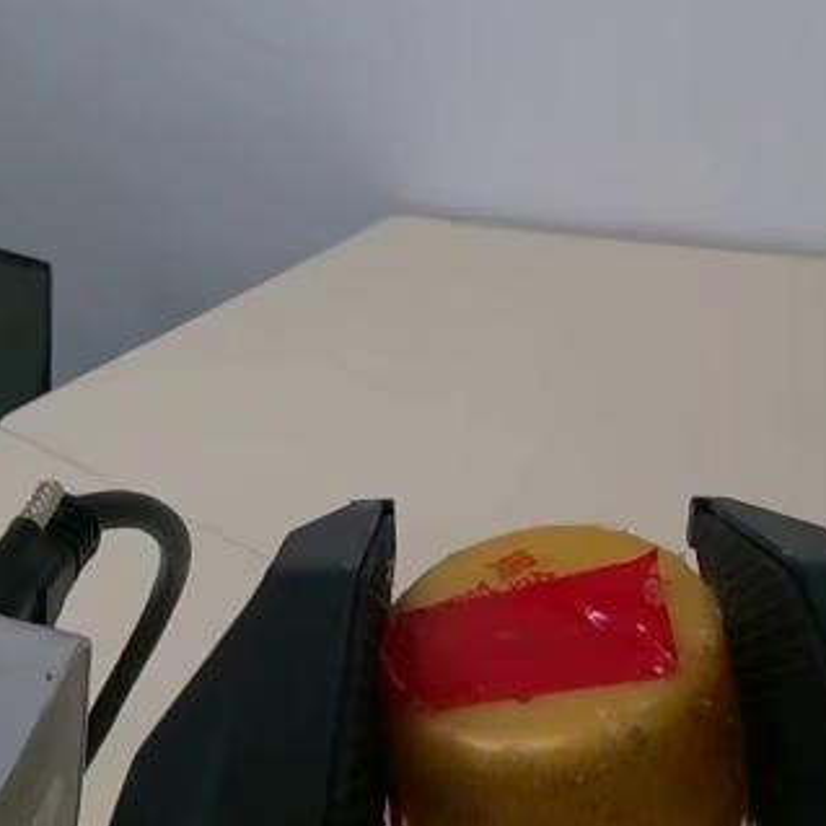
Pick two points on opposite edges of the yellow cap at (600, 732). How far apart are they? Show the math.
True size ≈ 2.7 cm
Endpoints: (391, 746), (740, 724)
Apparent size = √((740 − 391)² + (746 − 724)²) = 350 px
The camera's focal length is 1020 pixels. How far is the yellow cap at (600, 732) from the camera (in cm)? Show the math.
Depth = focal length × true size ÷ apparent size = 1020 × 2.7 ÷ 350 = 7.9 cm
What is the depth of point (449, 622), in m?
0.084
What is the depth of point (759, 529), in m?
0.085
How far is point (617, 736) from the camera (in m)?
0.072
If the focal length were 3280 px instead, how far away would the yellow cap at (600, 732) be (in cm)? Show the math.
Depth = focal length × true size ÷ apparent size = 3280 × 2.7 ÷ 350 = 25.3 cm
